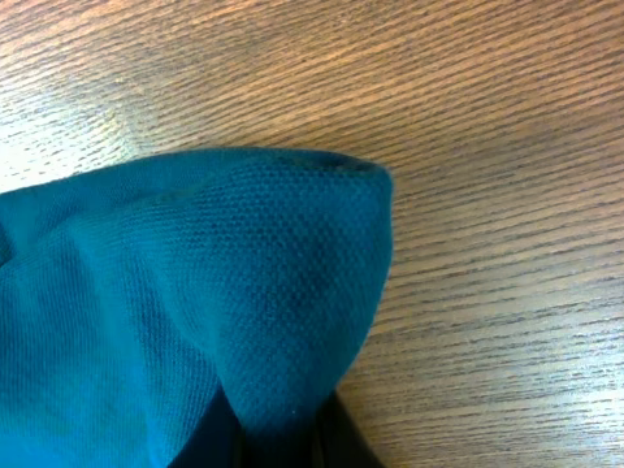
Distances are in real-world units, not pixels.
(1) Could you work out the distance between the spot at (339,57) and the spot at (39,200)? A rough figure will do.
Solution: 5 inches.
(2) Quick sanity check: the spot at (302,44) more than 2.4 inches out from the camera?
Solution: Yes.
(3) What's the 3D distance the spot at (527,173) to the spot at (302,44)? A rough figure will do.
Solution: 3 inches.
